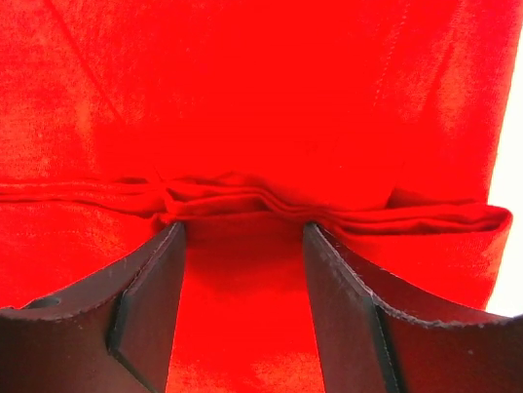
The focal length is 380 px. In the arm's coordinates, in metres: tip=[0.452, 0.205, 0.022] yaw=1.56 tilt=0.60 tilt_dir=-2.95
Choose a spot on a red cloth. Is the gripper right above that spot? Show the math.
Red cloth: at (243, 93)
Going straight down, the gripper lands at: (242, 232)
Gap right in the picture ~ 0.001 m
Gap up in the picture ~ 0.053 m
Picture right, in the arm's axes = (cos(yaw), sin(yaw)) = (cos(1.56), sin(1.56)) = (0.011, 1.000)
Picture up, in the arm's axes = (-sin(yaw), cos(yaw)) = (-1.000, 0.011)
Move = gap right * picture right + gap up * picture up = 0.001 * (0.011, 1.000) + 0.053 * (-1.000, 0.011) = (-0.053, 0.002) m
Goal = tip + move = (0.452, 0.205) + (-0.053, 0.002) = (0.399, 0.207) m
Length of the move = sqrt((-0.053)**2 + 0.002**2) = 0.053 m
Lined up (within 0.02 m)? 0.053 >= 0.02, so no
